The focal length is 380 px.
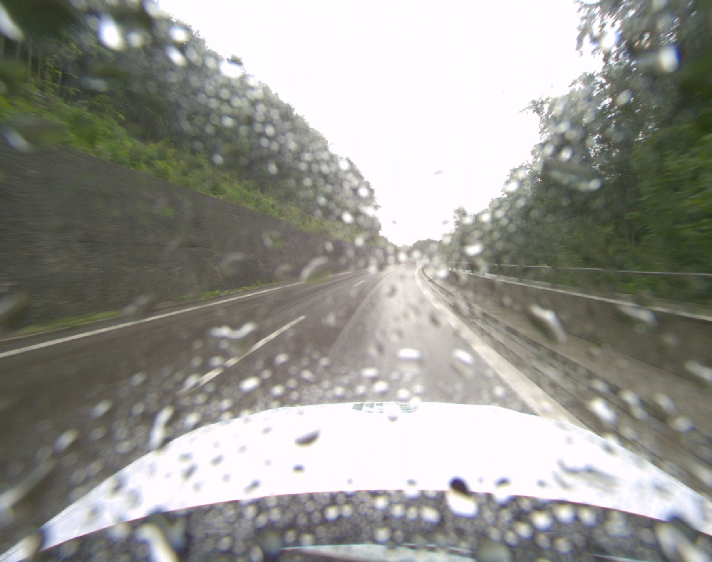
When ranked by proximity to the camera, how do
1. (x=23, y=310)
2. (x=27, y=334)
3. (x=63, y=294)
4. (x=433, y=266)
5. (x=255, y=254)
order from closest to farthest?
(x=27, y=334)
(x=23, y=310)
(x=63, y=294)
(x=255, y=254)
(x=433, y=266)

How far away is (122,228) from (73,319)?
15.1 feet

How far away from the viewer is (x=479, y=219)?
48.7 metres

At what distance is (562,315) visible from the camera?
675 cm

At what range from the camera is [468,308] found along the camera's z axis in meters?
11.2

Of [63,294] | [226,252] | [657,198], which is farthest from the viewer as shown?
[226,252]

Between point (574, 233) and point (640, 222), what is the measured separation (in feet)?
19.8

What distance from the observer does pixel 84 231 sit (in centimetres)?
1130

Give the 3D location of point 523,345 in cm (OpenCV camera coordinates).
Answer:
(290, 108, 652)

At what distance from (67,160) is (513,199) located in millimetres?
22425

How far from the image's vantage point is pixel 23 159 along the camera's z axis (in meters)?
10.3

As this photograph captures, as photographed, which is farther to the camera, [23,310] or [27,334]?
[23,310]

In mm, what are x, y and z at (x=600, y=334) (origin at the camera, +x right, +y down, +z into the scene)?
(3580, 760, 5438)

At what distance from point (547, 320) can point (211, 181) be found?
33435 millimetres

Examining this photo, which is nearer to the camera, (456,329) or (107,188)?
(456,329)

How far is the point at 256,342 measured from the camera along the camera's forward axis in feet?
24.0

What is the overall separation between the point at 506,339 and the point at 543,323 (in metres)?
1.13

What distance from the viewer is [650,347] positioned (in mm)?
4489

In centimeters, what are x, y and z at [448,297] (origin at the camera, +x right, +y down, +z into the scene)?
(364, 59, 1478)

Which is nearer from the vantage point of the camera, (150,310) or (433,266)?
(150,310)

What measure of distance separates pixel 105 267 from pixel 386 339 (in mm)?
9143

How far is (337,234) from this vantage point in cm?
6682

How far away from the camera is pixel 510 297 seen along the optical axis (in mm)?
9591
